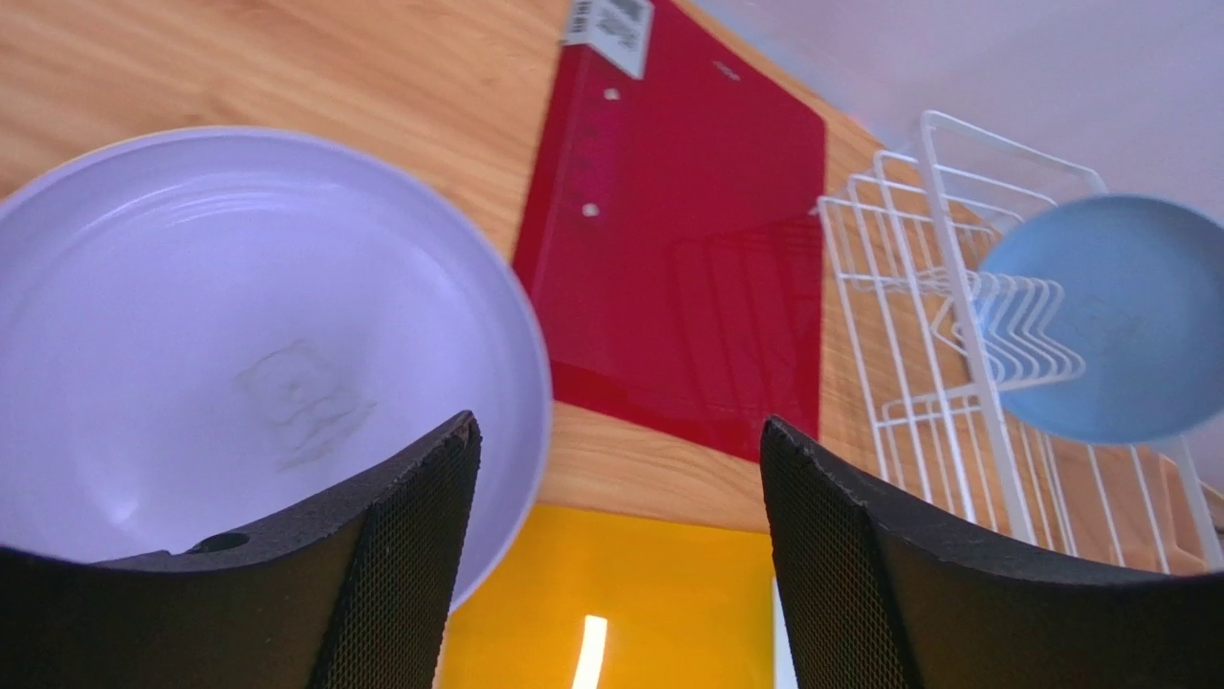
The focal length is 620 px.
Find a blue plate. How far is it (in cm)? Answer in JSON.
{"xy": [1128, 250], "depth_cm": 48.8}
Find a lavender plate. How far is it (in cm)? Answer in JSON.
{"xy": [265, 309], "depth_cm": 24.2}
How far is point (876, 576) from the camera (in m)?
0.079
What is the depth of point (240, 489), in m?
0.229
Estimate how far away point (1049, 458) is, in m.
0.616
